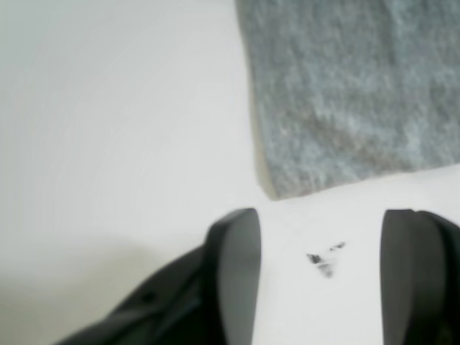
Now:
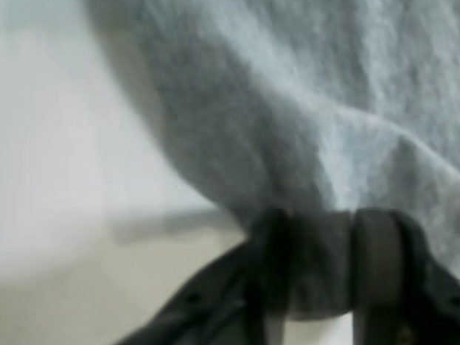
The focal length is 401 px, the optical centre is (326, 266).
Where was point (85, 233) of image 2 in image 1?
[226, 132]
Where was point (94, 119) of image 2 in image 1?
[230, 69]
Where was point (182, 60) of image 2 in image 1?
[275, 25]
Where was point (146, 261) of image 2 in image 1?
[258, 143]
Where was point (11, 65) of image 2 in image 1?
[189, 48]
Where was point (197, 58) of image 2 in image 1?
[283, 21]
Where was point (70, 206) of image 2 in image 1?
[219, 118]
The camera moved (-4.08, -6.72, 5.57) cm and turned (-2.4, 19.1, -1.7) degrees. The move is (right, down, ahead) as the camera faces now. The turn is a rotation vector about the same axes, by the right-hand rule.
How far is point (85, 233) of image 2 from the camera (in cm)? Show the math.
Match in image 1: (226, 132)
Lens distortion: small
Without the rotation = (226, 132) rotated by (2.4, -19.1, 1.7) degrees = (67, 84)
Shift in y = 84 - 233 = -149 px
Pixels from centre = 84 - 266 = -182 px
Depth = (focal length * move down - pixels from centre * move ahead) / shift = (401 * (-6.72) - (-182) * 5.57) / (-149) = (-2694.72 - (-1013.74)) / (-149) = -1680.98 / (-149) = 11.3 cm
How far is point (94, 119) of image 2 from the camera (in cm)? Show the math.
Match in image 1: (230, 69)
Lens distortion: small
Without the rotation = (230, 69) rotated by (2.4, -19.1, 1.7) degrees = (73, 10)
Shift in y = 10 - 119 = -109 px
Pixels from centre = 10 - 266 = -256 px
Depth = (focal length * move down - pixels from centre * move ahead) / shift = (401 * (-6.72) - (-256) * 5.57) / (-109) = (-2694.72 - (-1425.92)) / (-109) = -1268.8 / (-109) = 11.6 cm
